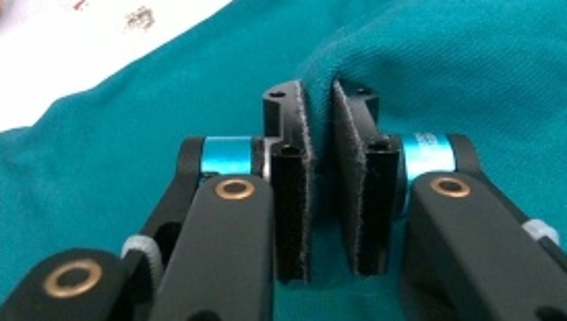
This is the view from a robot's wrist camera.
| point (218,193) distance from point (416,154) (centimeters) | 4 |
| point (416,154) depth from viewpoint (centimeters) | 9 |
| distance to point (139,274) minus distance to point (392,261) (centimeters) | -3 |
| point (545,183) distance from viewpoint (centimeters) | 14 |
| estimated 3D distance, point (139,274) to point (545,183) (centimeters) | 12 |
